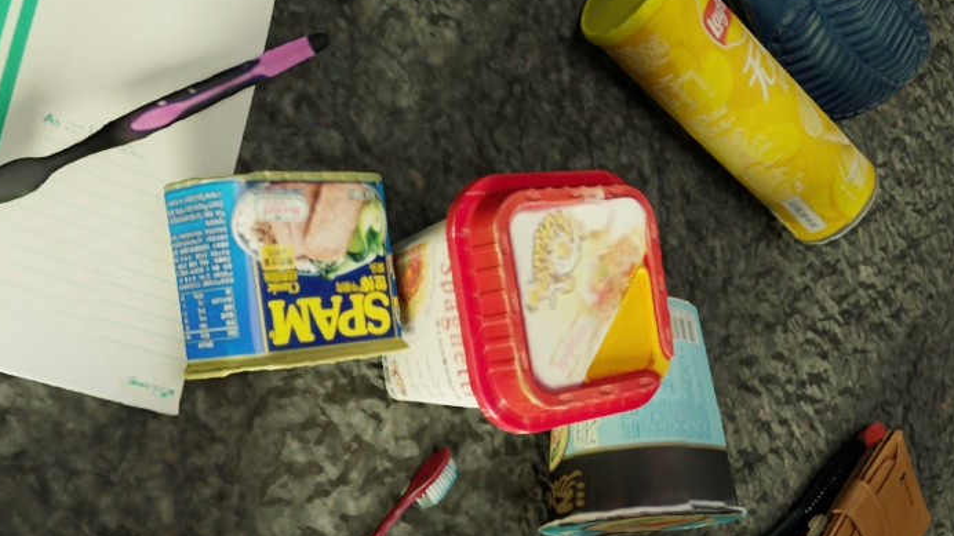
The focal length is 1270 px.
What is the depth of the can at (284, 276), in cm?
56.3
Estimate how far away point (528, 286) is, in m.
0.56
